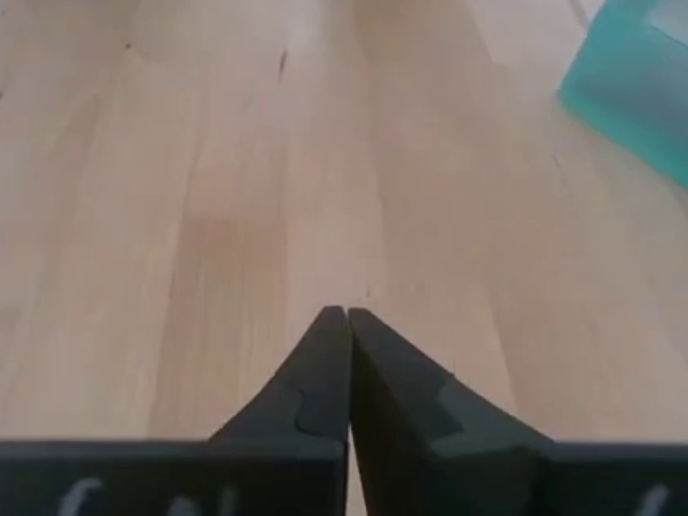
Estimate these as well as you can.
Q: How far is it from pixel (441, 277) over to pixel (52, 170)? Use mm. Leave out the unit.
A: 184
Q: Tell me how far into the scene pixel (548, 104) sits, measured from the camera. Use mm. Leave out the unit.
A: 360
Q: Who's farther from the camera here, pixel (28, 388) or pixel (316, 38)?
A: pixel (316, 38)
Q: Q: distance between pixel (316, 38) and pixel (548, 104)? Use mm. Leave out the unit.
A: 160
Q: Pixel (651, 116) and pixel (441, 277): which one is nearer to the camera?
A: pixel (441, 277)
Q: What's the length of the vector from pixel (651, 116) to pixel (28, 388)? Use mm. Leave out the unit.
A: 360
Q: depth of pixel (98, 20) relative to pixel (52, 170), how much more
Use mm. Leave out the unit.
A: 71
